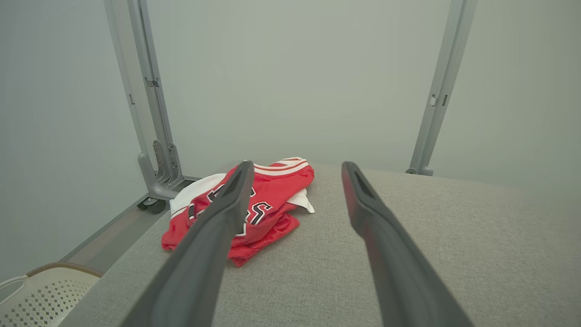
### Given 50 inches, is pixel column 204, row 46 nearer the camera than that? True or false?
True

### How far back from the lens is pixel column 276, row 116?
31.7 inches

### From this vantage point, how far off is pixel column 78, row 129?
23.4 inches

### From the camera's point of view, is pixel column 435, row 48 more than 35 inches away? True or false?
False

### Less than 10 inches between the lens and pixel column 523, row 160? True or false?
False

